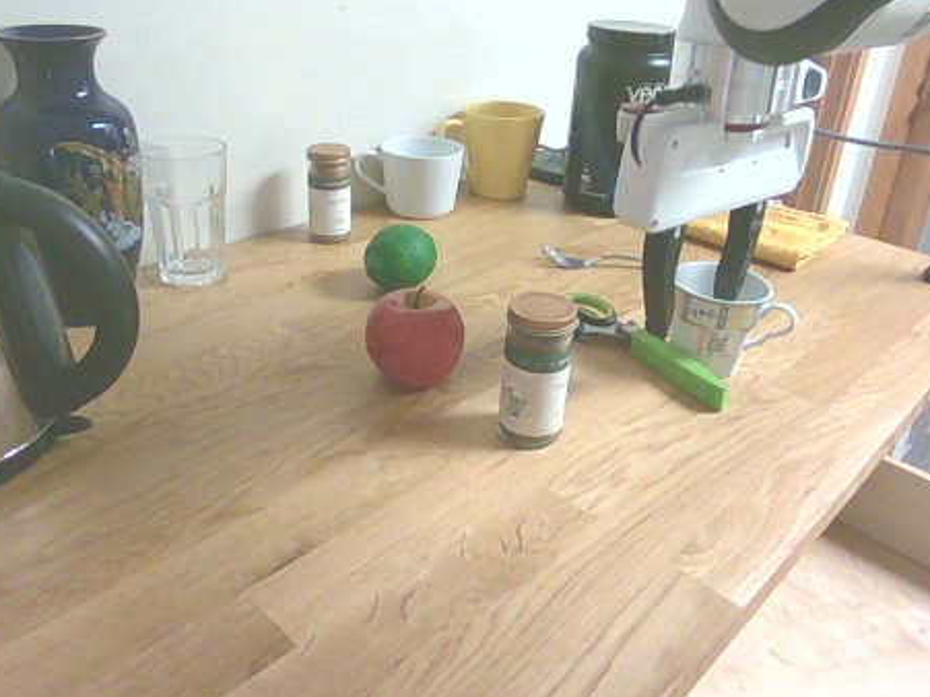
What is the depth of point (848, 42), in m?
0.449
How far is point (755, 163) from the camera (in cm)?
61.7
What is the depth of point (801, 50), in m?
0.436
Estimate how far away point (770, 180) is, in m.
0.637
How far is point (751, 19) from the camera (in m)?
0.437
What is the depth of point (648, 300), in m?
0.639
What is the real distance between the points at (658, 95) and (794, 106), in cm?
13.4
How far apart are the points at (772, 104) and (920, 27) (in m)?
0.100
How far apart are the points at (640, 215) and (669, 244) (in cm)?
4.9
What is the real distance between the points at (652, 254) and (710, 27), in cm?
16.8
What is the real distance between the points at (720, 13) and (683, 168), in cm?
13.3
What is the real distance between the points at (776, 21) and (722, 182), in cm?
18.5
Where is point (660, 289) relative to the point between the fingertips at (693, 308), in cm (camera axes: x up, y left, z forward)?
1.6, 4.0, -4.3
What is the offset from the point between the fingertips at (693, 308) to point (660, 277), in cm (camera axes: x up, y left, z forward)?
2.6, 4.1, -4.9
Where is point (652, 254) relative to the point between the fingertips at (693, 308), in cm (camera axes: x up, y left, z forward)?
4.3, 4.8, -5.1
